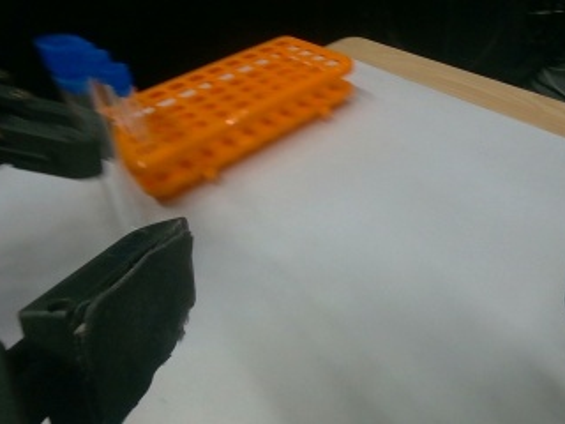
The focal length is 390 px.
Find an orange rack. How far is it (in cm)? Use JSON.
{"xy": [232, 98], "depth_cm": 37.0}
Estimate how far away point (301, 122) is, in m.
0.410
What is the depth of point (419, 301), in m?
0.245
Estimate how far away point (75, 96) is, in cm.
27.2
